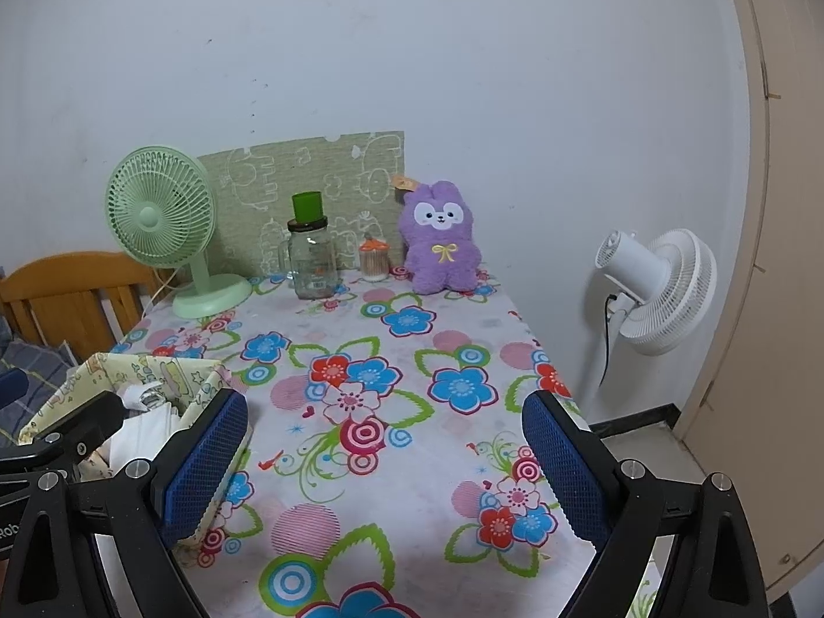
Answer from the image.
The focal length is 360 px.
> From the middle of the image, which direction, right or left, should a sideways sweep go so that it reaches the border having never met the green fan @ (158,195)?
right
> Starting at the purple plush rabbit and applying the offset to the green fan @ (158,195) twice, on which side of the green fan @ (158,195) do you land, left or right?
left
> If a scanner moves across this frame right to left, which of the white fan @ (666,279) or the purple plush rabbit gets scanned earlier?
the white fan
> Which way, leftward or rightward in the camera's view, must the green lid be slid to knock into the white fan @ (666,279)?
rightward
